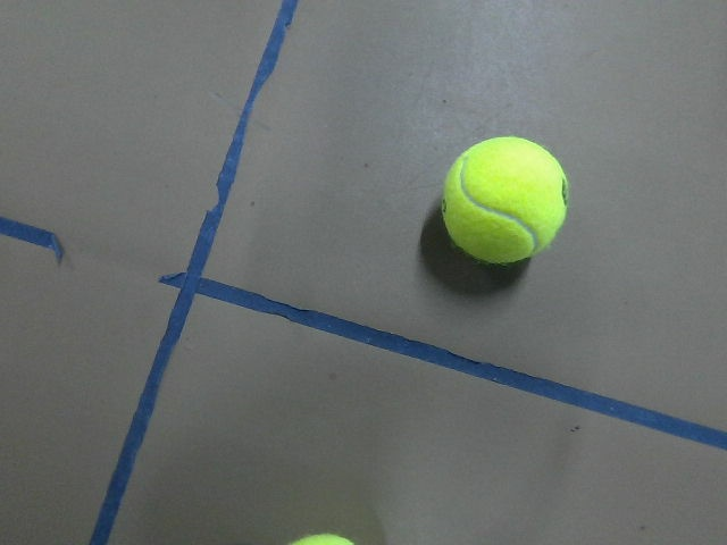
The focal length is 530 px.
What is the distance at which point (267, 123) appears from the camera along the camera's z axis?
0.333m

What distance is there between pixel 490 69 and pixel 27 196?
0.303 metres

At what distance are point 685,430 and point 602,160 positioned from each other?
0.554ft

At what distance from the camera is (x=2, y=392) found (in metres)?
0.310

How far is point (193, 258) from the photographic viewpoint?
1.054 feet

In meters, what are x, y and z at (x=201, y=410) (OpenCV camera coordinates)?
(-0.096, 0.082, 0.309)

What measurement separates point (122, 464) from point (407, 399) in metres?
0.170

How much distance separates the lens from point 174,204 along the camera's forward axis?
32.6 centimetres

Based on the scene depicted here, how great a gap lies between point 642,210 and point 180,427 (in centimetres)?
30.8

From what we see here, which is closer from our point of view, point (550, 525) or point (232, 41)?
point (550, 525)

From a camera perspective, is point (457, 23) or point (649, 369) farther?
point (457, 23)

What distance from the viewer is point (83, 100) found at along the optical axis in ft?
1.101

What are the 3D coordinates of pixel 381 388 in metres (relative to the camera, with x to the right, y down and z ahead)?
(0.010, 0.070, 0.310)

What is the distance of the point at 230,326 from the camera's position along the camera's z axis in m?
0.316

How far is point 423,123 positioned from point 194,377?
0.210m

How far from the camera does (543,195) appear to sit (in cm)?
26.2

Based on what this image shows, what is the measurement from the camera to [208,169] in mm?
329

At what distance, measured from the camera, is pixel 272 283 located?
1.047 ft

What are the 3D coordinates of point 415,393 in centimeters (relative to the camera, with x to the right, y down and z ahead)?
(3.0, 7.2, 31.0)

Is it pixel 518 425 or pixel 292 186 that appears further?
pixel 292 186

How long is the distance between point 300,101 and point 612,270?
221mm
